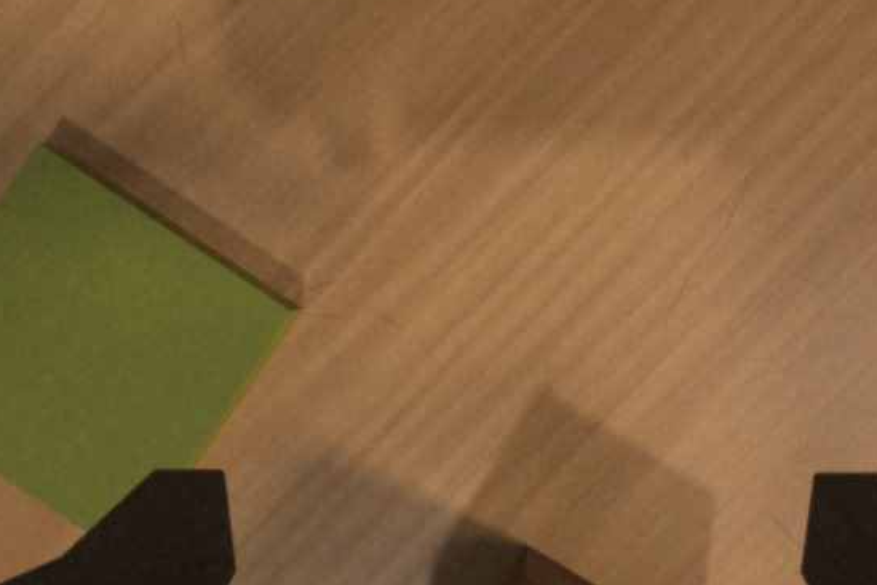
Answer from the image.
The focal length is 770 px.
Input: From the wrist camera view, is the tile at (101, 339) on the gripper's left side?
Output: yes
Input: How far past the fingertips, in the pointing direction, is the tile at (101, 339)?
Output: approx. 0.075 m
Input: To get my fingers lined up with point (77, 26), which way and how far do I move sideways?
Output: left by 0.107 m
